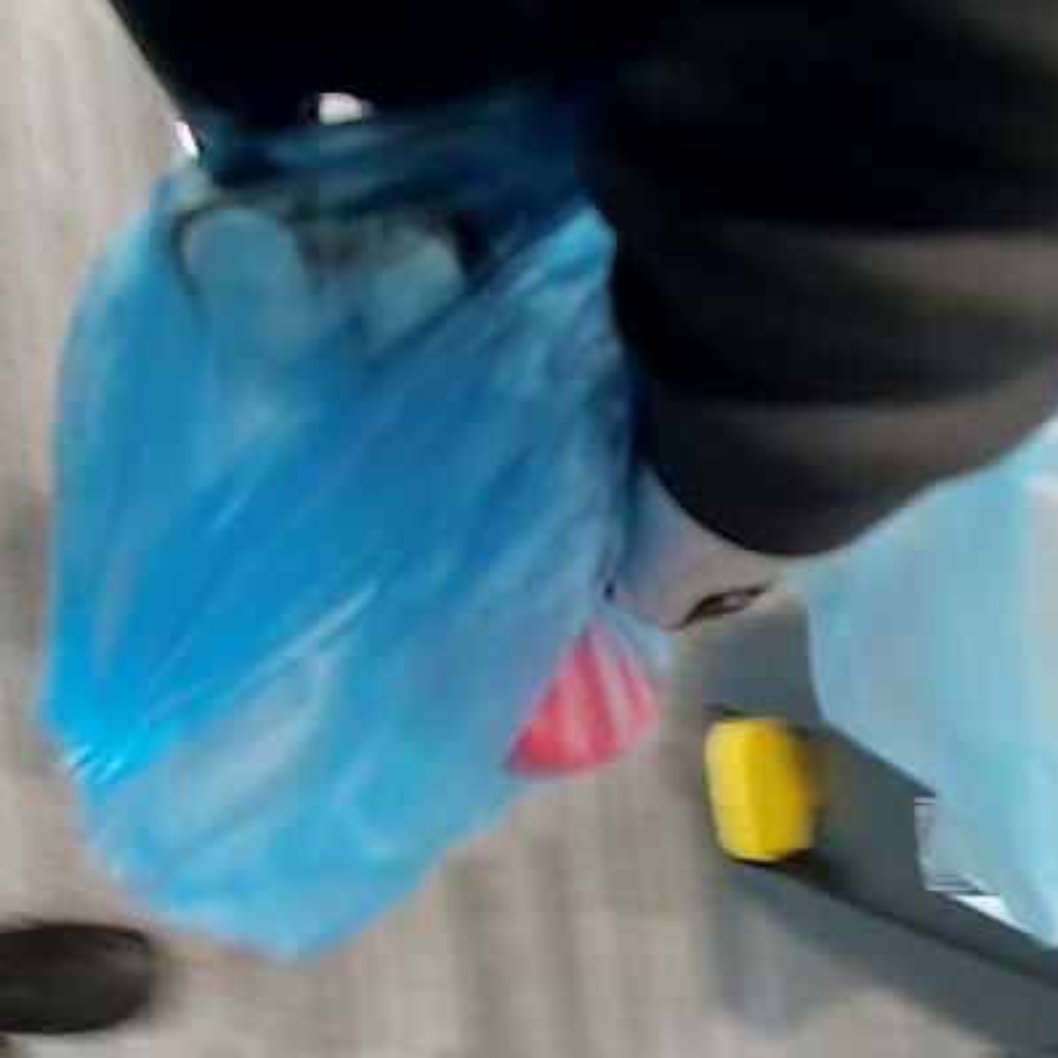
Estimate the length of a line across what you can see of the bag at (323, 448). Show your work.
True size ≈ 8.7 cm
Edge pixels: (286, 134), (378, 910)
Size in the image = √((378 - 286)² + (910 - 134)²) = 781 px
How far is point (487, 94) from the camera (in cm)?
7.0
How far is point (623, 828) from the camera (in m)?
0.72
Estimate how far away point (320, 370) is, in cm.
8.0
